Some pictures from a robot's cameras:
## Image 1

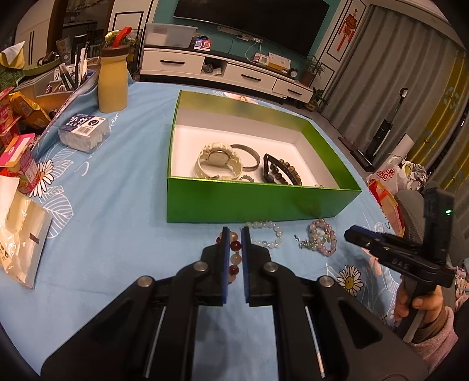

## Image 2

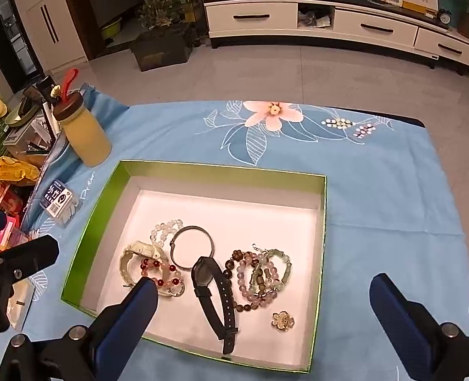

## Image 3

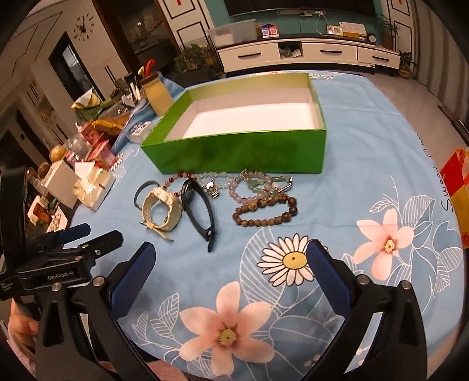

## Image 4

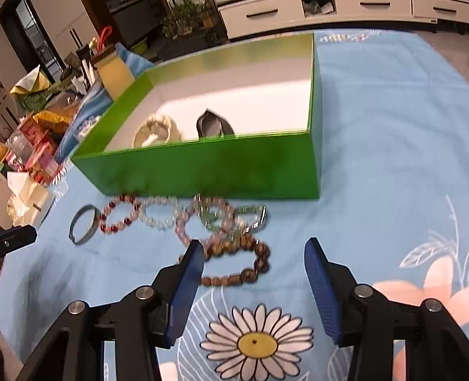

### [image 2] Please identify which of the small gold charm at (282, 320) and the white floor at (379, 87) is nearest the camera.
the small gold charm

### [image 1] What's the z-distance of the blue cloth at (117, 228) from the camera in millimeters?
about 161 millimeters

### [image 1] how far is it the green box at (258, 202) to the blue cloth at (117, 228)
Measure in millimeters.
about 157 millimeters

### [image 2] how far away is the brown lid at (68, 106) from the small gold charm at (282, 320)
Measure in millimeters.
about 450 millimeters

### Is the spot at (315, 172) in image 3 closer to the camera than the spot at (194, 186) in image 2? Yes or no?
yes

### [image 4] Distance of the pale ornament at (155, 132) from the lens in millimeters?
about 320 millimeters

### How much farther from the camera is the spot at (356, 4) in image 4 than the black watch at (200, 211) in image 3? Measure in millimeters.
953 millimeters

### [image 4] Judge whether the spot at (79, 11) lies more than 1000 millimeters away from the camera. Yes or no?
yes

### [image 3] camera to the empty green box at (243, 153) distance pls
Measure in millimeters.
about 230 millimeters

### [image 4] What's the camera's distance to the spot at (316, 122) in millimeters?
about 176 millimeters

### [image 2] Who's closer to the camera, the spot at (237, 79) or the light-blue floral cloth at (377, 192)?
the light-blue floral cloth at (377, 192)

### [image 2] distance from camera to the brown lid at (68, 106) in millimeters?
about 350 millimeters

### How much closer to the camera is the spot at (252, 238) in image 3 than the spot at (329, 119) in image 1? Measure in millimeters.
2195 millimeters

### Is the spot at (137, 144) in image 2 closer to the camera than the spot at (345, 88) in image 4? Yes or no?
no

